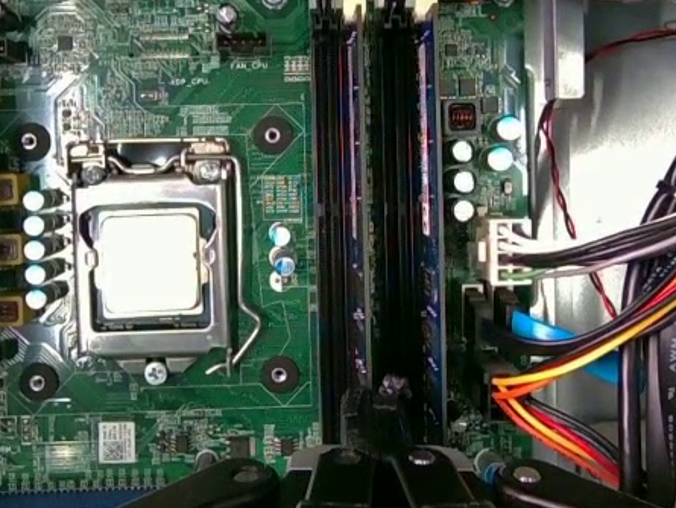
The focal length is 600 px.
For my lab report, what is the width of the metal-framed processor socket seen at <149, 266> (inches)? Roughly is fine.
about 2 in

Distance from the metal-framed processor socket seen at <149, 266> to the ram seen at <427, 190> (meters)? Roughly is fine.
about 0.09 m

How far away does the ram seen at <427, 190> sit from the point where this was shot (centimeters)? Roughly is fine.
about 17 cm

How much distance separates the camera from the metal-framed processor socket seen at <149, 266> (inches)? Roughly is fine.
about 7 in

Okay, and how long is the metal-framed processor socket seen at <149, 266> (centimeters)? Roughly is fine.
about 7 cm

